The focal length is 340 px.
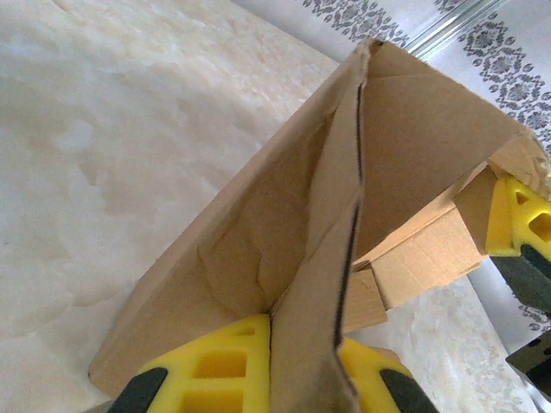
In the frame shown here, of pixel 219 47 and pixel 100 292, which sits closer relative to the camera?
pixel 100 292

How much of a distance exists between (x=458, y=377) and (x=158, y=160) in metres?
0.407

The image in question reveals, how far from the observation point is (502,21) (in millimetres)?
607

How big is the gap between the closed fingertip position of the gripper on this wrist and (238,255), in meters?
0.024

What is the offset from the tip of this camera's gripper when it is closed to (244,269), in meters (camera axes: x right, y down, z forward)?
(-0.008, -0.016, 0.008)

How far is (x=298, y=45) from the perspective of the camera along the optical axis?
50.2 cm

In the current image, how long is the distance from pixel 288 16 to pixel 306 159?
48.7 centimetres

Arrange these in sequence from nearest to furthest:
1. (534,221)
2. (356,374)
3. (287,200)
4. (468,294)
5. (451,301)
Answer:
(356,374)
(287,200)
(534,221)
(451,301)
(468,294)

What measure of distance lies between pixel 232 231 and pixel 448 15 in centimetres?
74.5

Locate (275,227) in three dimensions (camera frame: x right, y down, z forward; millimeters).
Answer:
(1, 5, 96)

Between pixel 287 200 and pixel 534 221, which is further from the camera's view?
pixel 534 221

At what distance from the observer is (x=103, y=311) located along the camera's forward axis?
0.156 m

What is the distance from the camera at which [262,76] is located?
1.228 ft

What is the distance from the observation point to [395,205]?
99 millimetres

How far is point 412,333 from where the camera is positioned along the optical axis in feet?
1.171

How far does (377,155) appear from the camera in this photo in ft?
0.321

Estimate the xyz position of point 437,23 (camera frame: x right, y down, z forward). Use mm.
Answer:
(326, -360, 649)

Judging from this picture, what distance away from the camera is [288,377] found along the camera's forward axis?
60mm

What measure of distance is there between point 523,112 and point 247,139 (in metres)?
0.562

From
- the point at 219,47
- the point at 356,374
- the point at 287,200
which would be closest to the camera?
the point at 356,374

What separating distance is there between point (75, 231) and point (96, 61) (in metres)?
0.122

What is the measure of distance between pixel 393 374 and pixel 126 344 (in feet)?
0.328

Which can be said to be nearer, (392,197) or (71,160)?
(392,197)

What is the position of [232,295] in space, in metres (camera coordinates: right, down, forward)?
(-0.012, 0.027, 0.106)

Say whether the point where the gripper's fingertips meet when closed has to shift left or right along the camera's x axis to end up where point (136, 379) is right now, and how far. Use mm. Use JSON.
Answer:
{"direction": "left", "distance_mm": 25}

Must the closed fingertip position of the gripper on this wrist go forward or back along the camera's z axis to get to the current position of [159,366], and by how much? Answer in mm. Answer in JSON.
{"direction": "back", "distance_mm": 29}

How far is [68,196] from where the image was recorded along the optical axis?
0.168 metres
